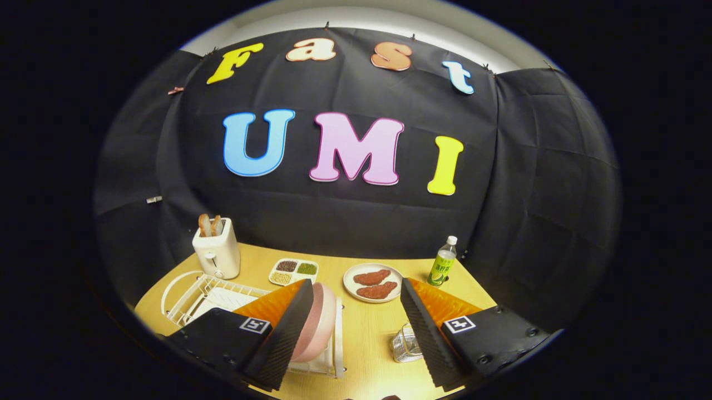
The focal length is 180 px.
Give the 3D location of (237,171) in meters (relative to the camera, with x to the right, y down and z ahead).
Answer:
(-0.479, -0.161, 0.576)

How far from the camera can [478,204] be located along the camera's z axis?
813 mm

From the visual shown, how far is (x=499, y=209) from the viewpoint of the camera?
2.460 ft

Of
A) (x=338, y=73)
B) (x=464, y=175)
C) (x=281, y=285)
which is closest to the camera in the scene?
(x=281, y=285)

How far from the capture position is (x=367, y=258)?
763 millimetres

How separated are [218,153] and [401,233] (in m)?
0.867

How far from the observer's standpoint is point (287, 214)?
657 mm

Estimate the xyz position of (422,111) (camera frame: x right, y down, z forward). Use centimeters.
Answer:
(25.5, -45.2, 62.1)

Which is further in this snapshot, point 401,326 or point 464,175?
point 464,175

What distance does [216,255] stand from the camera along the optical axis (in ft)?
1.239

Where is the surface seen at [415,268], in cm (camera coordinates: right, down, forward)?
(20.5, 26.2, 62.9)

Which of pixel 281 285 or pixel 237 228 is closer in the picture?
pixel 281 285

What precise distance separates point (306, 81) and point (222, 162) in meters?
0.492

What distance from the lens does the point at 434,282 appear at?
502 mm

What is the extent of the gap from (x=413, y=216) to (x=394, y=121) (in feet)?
1.479

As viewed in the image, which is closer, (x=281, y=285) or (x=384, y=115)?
(x=281, y=285)

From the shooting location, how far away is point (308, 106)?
21.54 inches

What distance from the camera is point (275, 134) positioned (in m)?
0.558

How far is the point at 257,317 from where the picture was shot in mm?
73

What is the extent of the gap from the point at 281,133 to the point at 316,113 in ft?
0.495

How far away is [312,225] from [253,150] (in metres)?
0.409

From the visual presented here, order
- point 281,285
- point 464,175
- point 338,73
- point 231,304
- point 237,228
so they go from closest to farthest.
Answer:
point 231,304 < point 281,285 < point 338,73 < point 237,228 < point 464,175

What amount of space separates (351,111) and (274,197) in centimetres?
46.4
